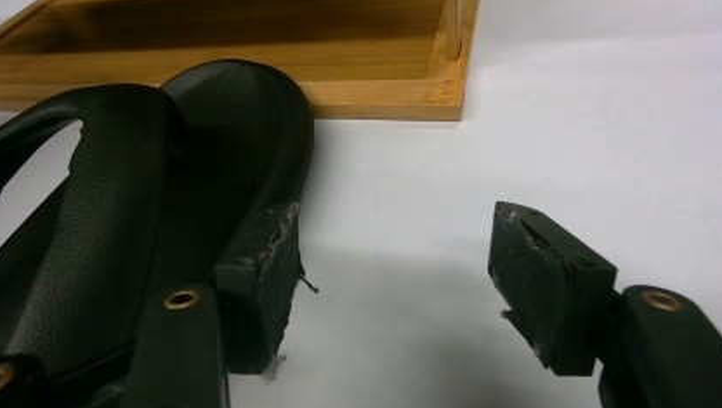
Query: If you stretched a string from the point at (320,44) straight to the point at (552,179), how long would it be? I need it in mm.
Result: 161 millimeters
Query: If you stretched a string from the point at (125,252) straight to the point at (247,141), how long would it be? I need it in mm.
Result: 81 millimeters
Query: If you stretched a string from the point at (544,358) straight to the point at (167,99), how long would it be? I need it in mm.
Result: 160 millimeters
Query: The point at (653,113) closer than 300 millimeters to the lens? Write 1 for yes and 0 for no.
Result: 1
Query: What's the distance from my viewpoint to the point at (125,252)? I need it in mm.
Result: 106 millimeters
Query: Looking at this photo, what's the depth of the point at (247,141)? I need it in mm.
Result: 173 millimeters
